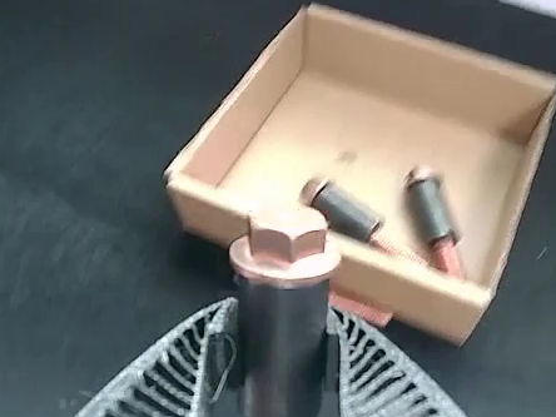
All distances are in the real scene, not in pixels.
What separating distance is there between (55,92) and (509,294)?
291 millimetres

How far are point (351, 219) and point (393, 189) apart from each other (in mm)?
46

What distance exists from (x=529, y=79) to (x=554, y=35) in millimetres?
119

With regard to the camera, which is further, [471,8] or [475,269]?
[471,8]

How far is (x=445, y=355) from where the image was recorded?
0.863 feet

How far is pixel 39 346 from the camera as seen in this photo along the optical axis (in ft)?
0.871

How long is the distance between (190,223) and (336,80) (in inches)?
5.56

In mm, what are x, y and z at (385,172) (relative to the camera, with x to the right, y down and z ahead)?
(61, -21, 321)

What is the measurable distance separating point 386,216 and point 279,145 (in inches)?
2.97

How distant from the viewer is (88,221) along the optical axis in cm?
30.6

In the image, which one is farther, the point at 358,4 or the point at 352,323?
the point at 358,4

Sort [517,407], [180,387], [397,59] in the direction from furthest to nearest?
[397,59] > [517,407] > [180,387]

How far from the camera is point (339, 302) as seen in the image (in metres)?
0.273

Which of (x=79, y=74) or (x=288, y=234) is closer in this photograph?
(x=288, y=234)

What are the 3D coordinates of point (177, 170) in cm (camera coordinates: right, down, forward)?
(-4.7, -1.7, 26.7)

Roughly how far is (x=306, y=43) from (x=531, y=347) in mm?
214

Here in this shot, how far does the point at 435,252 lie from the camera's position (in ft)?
0.926

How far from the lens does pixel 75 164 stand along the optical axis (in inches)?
12.95

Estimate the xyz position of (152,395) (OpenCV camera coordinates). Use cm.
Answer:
(-2.2, 3.2, 9.8)

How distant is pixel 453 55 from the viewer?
318 mm

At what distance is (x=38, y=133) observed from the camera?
34.3cm

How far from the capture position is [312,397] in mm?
129

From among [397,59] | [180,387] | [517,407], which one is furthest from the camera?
[397,59]
